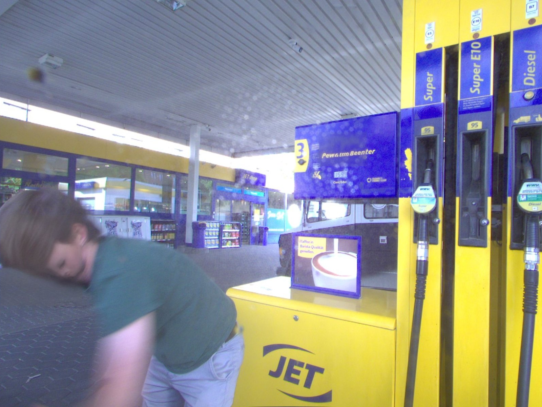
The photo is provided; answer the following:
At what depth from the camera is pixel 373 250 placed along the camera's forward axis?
5.29 metres

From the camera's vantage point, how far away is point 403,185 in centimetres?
115

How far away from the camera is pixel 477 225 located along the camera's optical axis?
1.19 m

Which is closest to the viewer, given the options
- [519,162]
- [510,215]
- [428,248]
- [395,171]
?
[510,215]

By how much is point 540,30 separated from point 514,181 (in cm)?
44

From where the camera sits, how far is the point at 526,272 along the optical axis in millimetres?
4069

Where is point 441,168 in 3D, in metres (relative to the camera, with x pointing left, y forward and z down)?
(-0.70, 1.29, -0.14)

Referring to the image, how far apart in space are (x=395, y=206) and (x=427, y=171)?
0.25 metres

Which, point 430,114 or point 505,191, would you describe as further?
point 430,114

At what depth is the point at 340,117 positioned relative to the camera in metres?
1.38

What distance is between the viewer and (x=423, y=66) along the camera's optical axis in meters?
1.14

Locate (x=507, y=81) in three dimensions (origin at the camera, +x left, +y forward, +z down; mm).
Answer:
(-762, 1016, -371)

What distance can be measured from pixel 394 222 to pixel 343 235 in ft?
14.3

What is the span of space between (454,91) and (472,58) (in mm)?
105

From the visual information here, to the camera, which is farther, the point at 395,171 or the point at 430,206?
the point at 395,171

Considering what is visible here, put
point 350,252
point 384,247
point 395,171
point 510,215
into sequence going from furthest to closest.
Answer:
point 350,252, point 384,247, point 395,171, point 510,215

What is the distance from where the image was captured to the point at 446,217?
1228 mm

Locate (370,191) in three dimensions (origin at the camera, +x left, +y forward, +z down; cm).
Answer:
(-38, 122, -4)

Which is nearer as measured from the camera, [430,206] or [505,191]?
[505,191]

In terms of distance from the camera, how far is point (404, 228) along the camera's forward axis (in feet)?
4.92

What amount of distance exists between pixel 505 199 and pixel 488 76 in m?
0.48

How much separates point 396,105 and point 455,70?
213mm

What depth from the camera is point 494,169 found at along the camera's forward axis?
1.26 metres
